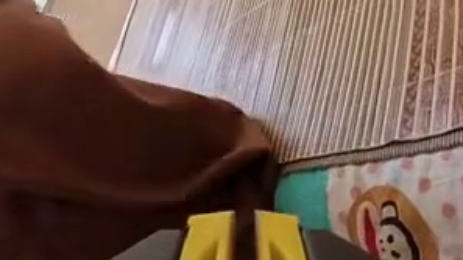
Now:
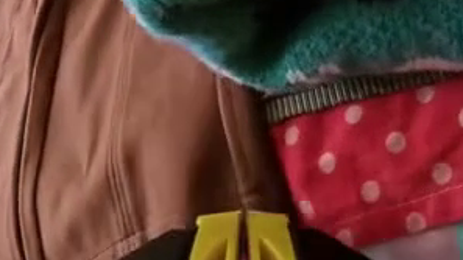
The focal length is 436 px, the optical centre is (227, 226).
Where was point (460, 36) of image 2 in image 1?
moved
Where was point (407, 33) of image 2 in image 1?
moved
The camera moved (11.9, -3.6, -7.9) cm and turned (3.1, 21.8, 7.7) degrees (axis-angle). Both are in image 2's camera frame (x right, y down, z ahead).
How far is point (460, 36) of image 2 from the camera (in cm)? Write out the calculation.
Same point in image 1: it moved, so can't triangulate
Depth by eye: about 11.4 cm
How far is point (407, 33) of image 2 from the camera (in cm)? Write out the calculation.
Same point in image 1: it moved, so can't triangulate
Depth by eye: about 12.2 cm
